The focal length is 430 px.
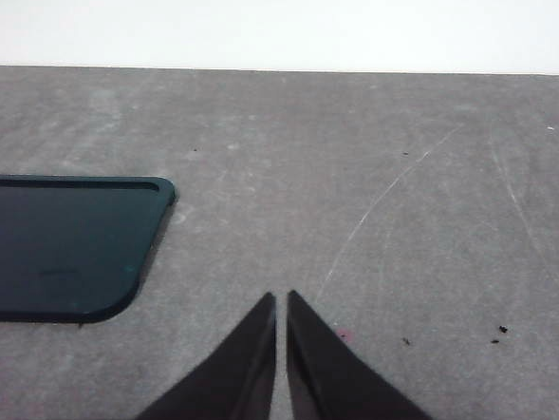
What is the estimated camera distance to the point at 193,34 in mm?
649

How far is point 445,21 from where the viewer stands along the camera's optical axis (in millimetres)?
634

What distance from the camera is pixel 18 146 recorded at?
450 mm

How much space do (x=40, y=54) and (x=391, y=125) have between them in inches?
21.68

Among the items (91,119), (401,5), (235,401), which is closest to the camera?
(235,401)

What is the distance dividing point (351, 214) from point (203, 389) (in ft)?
0.96

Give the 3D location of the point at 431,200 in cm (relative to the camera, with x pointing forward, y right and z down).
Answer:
(37.8, 13.4, -0.9)

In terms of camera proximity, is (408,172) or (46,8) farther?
(46,8)

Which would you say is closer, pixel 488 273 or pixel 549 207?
pixel 488 273

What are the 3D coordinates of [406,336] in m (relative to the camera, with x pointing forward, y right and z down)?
(0.255, 0.075, 0.075)

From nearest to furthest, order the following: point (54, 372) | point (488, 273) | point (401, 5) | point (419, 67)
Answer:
point (54, 372), point (488, 273), point (401, 5), point (419, 67)

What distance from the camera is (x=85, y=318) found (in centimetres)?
25.9

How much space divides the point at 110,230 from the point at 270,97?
328mm

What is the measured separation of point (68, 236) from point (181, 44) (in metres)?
0.43

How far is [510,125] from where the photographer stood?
0.52 m

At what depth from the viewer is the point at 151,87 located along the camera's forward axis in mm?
607

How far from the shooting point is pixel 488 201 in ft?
1.24

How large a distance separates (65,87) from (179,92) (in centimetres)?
16.2

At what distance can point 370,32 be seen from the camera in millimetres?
644

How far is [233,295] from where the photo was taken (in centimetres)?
28.0

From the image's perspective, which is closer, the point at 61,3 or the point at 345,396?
the point at 345,396

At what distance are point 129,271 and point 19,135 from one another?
28.8 centimetres

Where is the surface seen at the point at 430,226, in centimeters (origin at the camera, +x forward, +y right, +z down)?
(34.5, 12.1, 1.3)
